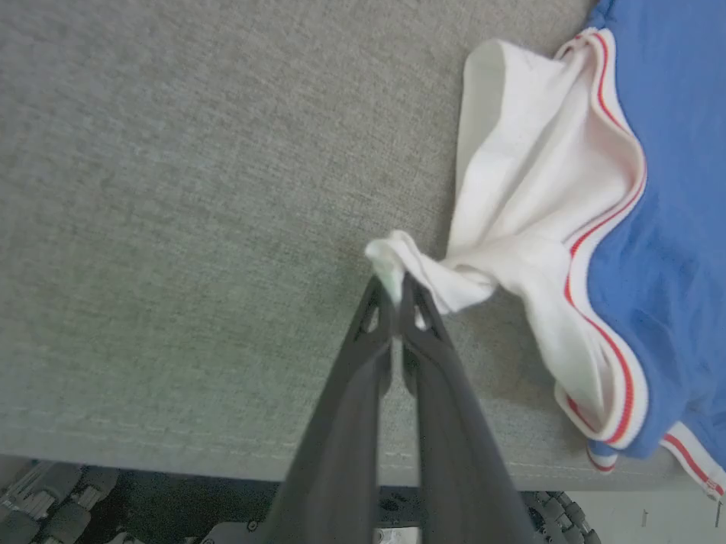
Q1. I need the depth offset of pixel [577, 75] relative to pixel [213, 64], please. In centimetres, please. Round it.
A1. 4

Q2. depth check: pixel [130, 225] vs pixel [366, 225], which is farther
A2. pixel [366, 225]

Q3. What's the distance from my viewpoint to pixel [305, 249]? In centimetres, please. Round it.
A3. 11

